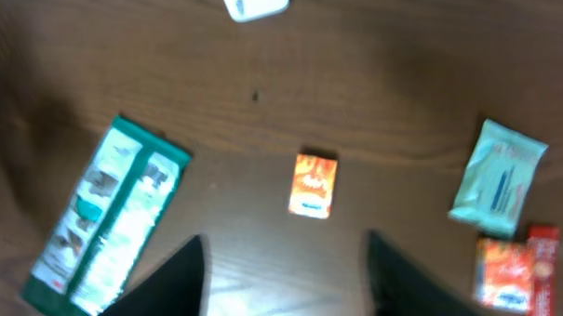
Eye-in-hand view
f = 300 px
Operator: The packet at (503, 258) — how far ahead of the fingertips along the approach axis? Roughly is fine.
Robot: Estimated 20 cm.
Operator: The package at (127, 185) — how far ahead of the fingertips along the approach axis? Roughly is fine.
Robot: Estimated 29 cm.
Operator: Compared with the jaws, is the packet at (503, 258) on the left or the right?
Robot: My answer: right.
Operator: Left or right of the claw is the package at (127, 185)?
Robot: Left for the package at (127, 185).
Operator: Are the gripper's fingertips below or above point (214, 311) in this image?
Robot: The gripper's fingertips appear above point (214, 311) in the image.
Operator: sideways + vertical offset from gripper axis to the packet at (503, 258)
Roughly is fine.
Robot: The sideways and vertical offset from the gripper's axis to the packet at (503, 258) is 27 cm to the right and 20 cm down.
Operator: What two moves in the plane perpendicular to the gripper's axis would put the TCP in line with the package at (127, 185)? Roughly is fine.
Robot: Move 22 cm to the left and 16 cm down.
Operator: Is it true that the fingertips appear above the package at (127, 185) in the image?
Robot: No.
